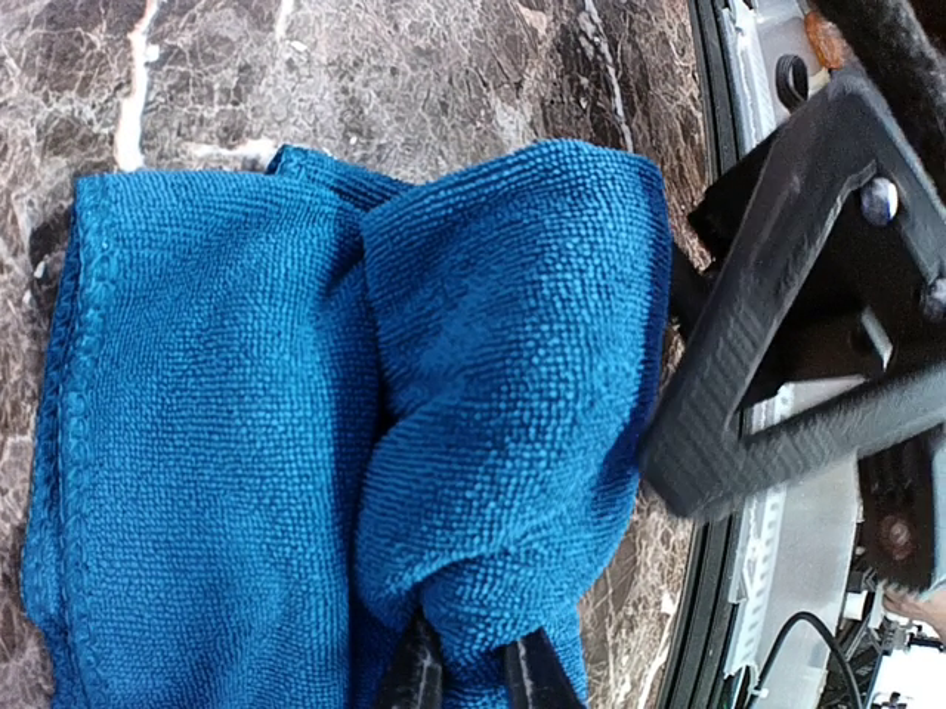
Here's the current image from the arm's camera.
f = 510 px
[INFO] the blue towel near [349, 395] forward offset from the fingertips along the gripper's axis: 20 mm
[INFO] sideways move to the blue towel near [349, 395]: 24 mm to the left
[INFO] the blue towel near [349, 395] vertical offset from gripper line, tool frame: 42 mm up
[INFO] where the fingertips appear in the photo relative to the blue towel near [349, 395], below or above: below
